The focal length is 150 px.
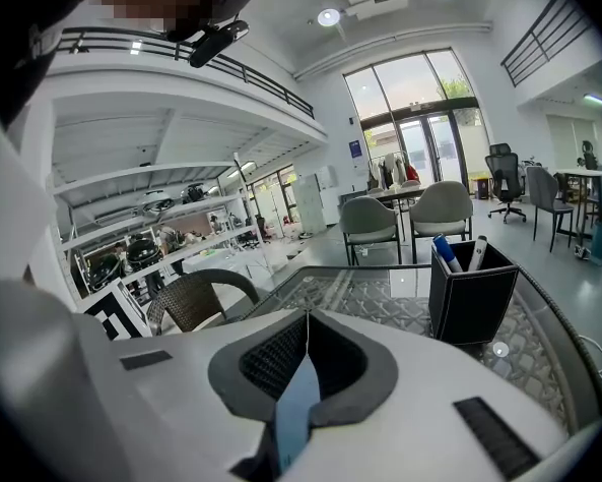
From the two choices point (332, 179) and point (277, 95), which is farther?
point (332, 179)

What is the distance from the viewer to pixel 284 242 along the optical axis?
4.903 m

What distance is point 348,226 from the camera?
1187 millimetres

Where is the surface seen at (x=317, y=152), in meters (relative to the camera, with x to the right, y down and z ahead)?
(0.501, -2.848, 4.469)

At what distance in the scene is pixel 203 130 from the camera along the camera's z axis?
2.226 meters

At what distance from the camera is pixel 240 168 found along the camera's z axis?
1852 millimetres

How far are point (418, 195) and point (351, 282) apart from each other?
139.3cm

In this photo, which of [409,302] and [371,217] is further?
[371,217]

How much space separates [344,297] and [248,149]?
4.142 meters

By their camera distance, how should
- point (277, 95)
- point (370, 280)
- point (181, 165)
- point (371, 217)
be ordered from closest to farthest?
point (370, 280) < point (371, 217) < point (181, 165) < point (277, 95)

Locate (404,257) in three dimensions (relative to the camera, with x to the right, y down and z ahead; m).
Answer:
(1.198, 0.206, 1.570)

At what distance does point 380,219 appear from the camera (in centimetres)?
103.4

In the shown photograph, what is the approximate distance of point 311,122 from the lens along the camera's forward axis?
3.272m

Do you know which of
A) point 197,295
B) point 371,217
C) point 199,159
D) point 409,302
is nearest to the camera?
point 409,302

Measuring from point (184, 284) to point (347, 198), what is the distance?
444.0 centimetres

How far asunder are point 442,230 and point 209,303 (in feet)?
5.380

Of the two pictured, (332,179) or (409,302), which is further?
(332,179)

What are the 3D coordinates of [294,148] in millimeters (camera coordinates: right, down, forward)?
(-233, -3116, 4730)

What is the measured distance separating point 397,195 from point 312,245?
2.237 meters

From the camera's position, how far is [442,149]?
9.178 feet

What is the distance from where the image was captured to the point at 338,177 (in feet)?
14.414

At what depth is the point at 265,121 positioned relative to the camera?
2.252m

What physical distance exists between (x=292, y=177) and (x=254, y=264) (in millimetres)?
3813
